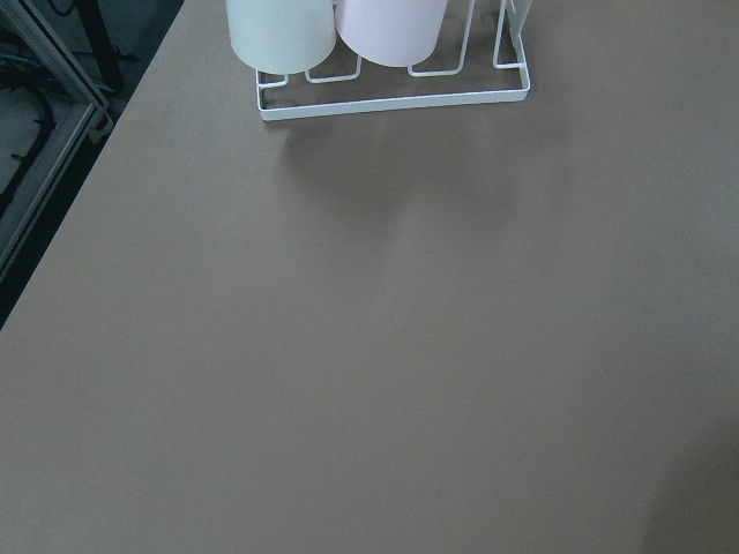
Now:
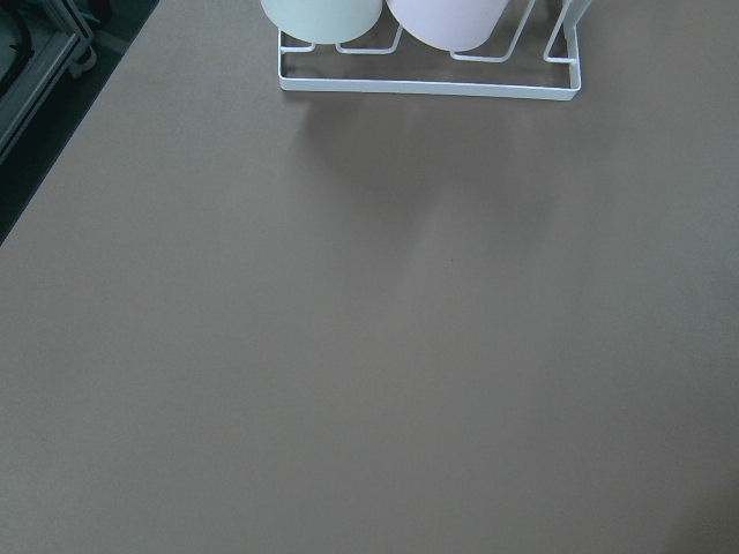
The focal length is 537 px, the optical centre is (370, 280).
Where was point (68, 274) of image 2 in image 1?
[90, 298]
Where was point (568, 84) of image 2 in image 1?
[520, 86]
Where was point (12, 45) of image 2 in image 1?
[35, 120]
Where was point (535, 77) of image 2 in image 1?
[489, 84]
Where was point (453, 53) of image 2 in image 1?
[410, 71]
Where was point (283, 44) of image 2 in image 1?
[261, 82]
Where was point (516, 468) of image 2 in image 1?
[504, 435]
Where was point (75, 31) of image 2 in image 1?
[92, 102]
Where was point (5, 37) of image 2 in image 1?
[28, 113]
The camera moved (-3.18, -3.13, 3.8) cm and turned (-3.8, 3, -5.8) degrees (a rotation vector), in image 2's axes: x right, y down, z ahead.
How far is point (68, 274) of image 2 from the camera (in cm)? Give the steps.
In image 1: (90, 298)
Lens distortion: small
With the camera's turn undone = (90, 298) rotated by (3.8, -3, 5.8) degrees = (54, 232)
Disparity in y = 232 - 274 = -42 px
Pixels from centre = 232 - 280 = -48 px
Depth = (focal length * move down - pixels from centre * move ahead) / disparity = (537 * (-3.13) - (-48) * 3.8) / (-42) = (-1680.81 - (-182.4)) / (-42) = -1498.41 / (-42) = 35.7 cm
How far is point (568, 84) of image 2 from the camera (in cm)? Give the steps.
In image 1: (520, 86)
Lens distortion: small
With the camera's turn undone = (520, 86) rotated by (3.8, -3, 5.8) degrees = (514, 63)
Disparity in x = 514 - 568 = -54 px
Pixels from centre = 514 - 370 = 144 px
Depth = (focal length * move right - pixels from centre * move ahead) / disparity = (537 * (-3.18) - 144 * 3.8) / (-54) = (-1707.66 - 547.2) / (-54) = -2254.86 / (-54) = 41.8 cm
